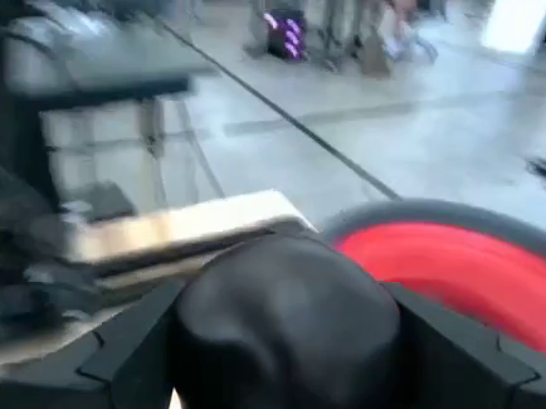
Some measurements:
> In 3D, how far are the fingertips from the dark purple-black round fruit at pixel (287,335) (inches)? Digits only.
1.1
